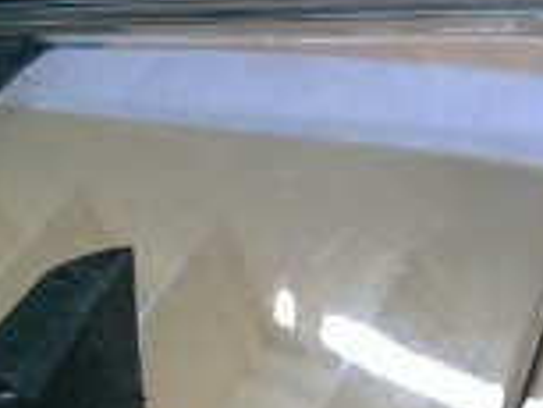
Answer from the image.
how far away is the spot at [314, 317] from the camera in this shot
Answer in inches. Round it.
It's about 8 inches away.
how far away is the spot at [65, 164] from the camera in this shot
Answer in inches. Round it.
It's about 9 inches away.
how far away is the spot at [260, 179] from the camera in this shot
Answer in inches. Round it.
It's about 7 inches away.
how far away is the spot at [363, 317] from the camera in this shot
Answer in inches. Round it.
It's about 8 inches away.
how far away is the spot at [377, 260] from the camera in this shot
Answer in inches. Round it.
It's about 7 inches away.
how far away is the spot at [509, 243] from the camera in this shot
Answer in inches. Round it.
It's about 6 inches away.
